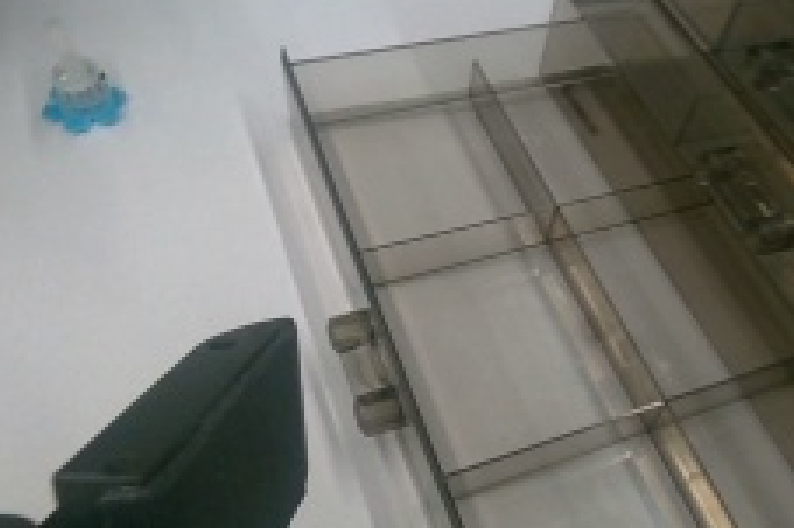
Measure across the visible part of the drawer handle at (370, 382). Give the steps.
Real size ≈ 3.4 cm
Edges: (347, 313), (387, 432)
Size in the image = √((387 - 347)² + (432 - 313)²) = 126 px
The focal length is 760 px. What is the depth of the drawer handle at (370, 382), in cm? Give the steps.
Depth = focal length × real size / size in the image = 760 × 3.4 / 126 = 20.5 cm
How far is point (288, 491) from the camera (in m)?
0.089
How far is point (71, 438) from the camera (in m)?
0.193
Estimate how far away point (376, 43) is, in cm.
30.1
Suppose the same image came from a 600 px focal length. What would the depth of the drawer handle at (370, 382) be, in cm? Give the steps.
Depth = focal length × real size / size in the image = 600 × 3.4 / 126 = 16.2 cm
